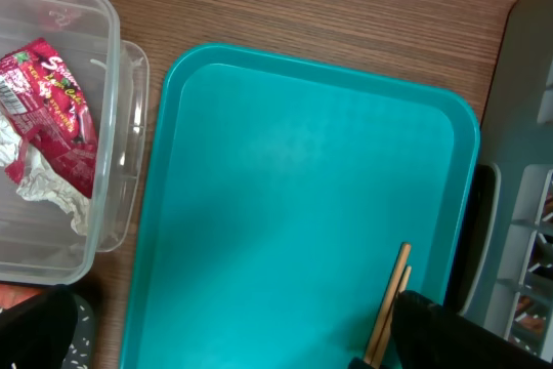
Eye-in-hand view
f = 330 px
depth from camera for the red wrapper
No need to be exact.
Answer:
27 centimeters
Please say if the red wrapper is on the left or right of the tool.
Answer:
left
